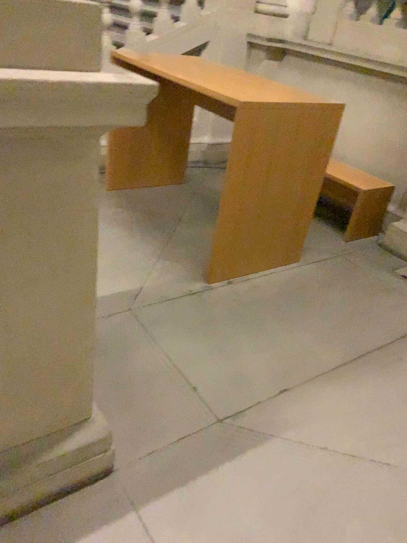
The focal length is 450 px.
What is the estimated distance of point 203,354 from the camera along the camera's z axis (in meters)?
2.23

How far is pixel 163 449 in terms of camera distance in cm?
173

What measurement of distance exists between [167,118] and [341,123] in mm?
1575

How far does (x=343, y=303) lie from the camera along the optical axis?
2818 millimetres

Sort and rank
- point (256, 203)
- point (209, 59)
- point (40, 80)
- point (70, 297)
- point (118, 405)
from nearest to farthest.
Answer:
point (40, 80) < point (70, 297) < point (118, 405) < point (256, 203) < point (209, 59)

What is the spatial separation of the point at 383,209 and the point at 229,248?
1.73 m

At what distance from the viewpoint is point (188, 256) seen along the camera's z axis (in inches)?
121

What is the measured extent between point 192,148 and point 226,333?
2.88 m

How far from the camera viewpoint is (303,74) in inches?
172

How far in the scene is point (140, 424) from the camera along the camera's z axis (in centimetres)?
181

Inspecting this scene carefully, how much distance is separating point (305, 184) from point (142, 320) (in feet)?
4.44

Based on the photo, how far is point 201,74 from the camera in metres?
3.12

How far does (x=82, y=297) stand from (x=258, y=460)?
100 centimetres

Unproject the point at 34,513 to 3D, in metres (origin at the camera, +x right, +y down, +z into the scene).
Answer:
(-0.54, 0.80, 1.45)

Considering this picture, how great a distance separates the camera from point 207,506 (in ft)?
5.05

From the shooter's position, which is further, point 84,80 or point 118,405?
point 118,405

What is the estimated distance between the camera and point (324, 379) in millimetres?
2215

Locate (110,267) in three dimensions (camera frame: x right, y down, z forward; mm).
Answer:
(-573, 10, 2791)

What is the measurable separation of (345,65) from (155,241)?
2495 mm

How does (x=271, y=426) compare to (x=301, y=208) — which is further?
(x=301, y=208)

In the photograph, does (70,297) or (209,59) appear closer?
(70,297)

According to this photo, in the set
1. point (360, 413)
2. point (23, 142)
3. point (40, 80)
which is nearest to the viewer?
point (40, 80)

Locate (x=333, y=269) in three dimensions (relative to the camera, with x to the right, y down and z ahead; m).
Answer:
(0.92, 0.03, 3.20)
